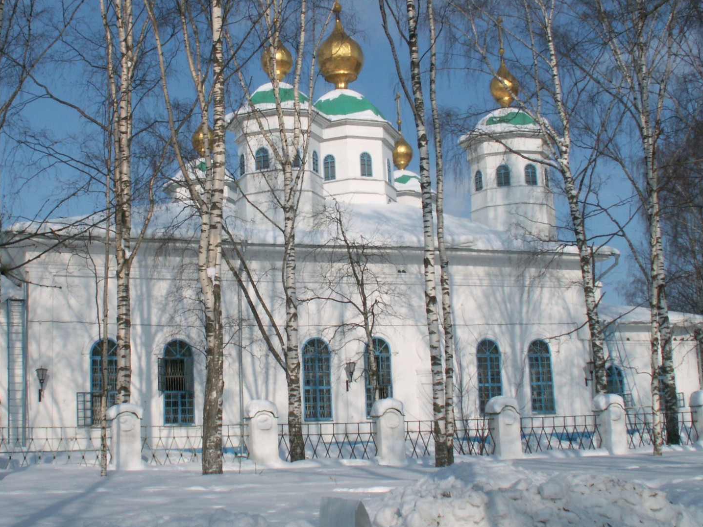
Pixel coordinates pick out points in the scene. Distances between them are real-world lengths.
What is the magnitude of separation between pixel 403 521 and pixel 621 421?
10.6m

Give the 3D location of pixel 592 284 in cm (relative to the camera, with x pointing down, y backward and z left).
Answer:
(38, -1602, -451)

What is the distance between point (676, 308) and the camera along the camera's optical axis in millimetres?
35415

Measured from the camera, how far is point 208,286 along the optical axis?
36.7ft

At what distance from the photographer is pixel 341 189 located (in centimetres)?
2836

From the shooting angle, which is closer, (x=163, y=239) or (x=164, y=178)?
(x=164, y=178)

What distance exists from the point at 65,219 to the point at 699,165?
44.0 feet

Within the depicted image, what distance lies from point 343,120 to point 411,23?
53.0ft

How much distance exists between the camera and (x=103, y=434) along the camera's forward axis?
11.9 m

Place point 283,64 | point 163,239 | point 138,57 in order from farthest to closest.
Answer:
point 283,64
point 163,239
point 138,57

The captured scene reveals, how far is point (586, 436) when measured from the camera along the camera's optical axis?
21493mm

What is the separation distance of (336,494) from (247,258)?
12.5 metres

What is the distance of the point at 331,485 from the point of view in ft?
32.4

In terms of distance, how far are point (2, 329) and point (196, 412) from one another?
4.80 m

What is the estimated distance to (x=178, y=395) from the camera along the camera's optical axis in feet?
64.8

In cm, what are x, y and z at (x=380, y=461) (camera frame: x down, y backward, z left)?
(322, -1388, -47)

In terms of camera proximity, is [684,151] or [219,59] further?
[684,151]

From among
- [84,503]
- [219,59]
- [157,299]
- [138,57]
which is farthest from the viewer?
[157,299]

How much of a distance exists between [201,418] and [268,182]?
7359 millimetres

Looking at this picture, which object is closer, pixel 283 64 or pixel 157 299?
pixel 157 299

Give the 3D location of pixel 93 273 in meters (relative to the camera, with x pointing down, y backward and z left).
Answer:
(0.24, -19.41, 6.05)

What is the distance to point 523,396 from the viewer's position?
23.3m

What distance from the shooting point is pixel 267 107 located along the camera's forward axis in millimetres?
24285
